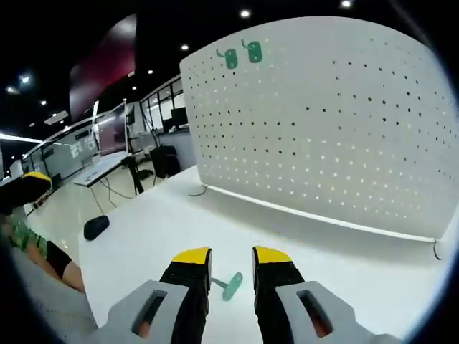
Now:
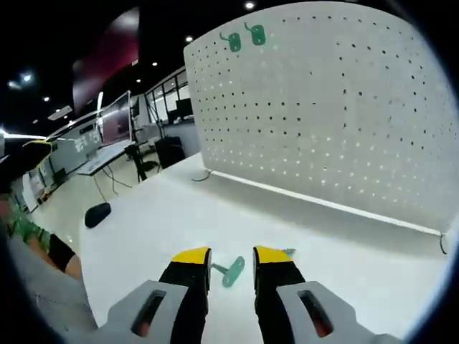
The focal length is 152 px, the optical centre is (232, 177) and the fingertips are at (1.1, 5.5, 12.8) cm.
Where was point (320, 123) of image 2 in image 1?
[314, 142]
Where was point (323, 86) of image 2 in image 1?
[318, 106]
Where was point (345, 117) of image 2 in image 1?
[339, 136]
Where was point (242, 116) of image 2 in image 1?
[237, 134]
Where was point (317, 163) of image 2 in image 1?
[311, 180]
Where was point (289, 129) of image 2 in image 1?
[284, 148]
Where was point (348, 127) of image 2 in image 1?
[342, 146]
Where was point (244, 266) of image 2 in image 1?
[242, 280]
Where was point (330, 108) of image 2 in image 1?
[325, 128]
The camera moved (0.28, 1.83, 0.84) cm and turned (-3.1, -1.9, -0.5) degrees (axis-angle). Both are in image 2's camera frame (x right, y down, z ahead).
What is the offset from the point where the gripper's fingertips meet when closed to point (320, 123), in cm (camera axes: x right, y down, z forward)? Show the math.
In image 1: (314, 142)
Lens distortion: too large to triangulate
Estimated depth ≈ 19.5 cm
Right of the camera ≈ 13.6 cm
Down from the camera ≈ -8.3 cm
Offset = (right, down, depth) − fingertips = (13.6, -8.3, 19.5) − (1.1, 5.5, 12.8) = (12.5, -13.8, 6.7) cm
Between the fingers? no
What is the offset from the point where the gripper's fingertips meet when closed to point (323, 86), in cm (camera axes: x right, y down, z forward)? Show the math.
In image 1: (318, 106)
Lens distortion: too large to triangulate
Estimated depth ≈ 16.2 cm
Right of the camera ≈ 13.4 cm
Down from the camera ≈ -13.3 cm
Offset = (right, down, depth) − fingertips = (13.4, -13.3, 16.2) − (1.1, 5.5, 12.8) = (12.3, -18.8, 3.4) cm
Between the fingers? no
